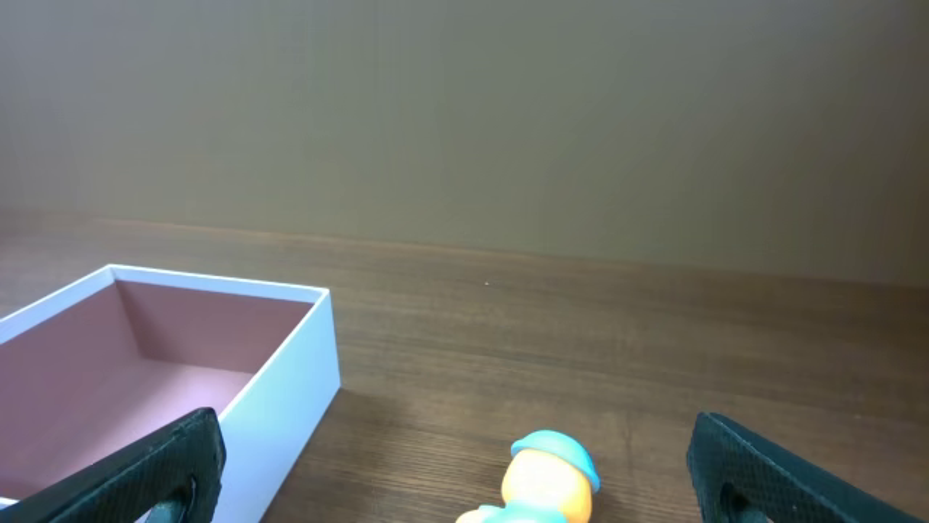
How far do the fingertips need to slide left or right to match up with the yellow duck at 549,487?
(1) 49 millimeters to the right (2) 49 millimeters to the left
(1)
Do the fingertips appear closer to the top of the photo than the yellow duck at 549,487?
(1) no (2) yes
(2)
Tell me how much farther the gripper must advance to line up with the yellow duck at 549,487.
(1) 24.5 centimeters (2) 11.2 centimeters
(2)
